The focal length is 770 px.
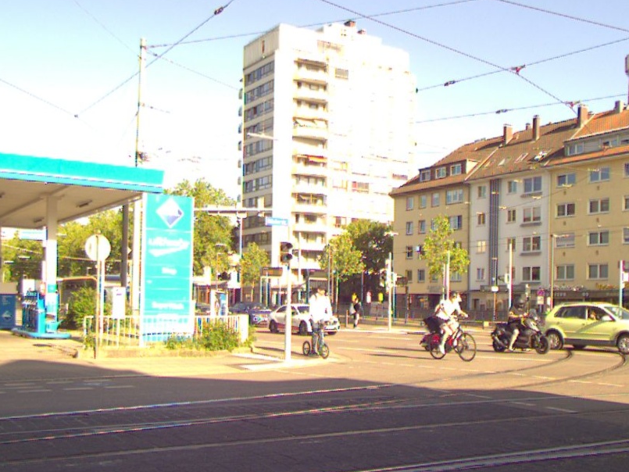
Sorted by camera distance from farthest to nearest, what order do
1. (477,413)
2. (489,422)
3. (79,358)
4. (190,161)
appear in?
(190,161), (79,358), (477,413), (489,422)

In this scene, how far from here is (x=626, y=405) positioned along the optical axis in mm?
10372

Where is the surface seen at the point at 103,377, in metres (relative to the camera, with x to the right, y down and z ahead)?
(-3.74, 2.42, 13.27)

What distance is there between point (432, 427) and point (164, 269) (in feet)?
41.9

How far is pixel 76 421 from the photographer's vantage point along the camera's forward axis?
7.95 metres

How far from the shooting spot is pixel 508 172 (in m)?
78.7

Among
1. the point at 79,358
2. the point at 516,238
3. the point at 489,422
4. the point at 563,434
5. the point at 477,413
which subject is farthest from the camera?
the point at 516,238

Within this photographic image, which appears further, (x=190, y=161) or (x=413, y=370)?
(x=190, y=161)

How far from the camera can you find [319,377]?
13.3m

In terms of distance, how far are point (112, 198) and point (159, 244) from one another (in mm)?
8354

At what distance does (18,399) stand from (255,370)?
5966 millimetres

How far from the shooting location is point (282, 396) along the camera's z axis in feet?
34.1

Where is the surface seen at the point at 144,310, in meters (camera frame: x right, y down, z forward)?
(-4.16, 1.74, 18.36)

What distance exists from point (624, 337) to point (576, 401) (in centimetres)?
1422

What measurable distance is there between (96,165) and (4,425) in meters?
16.3

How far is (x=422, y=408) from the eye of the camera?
31.1ft

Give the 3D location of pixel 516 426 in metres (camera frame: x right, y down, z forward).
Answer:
(2.14, 1.96, 8.21)

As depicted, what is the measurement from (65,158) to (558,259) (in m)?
59.0

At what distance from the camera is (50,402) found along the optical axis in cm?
935

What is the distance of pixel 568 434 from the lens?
7910 mm

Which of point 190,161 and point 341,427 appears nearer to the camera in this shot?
point 341,427

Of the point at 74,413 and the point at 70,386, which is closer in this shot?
the point at 74,413

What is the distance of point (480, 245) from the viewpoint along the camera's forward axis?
81.1 meters
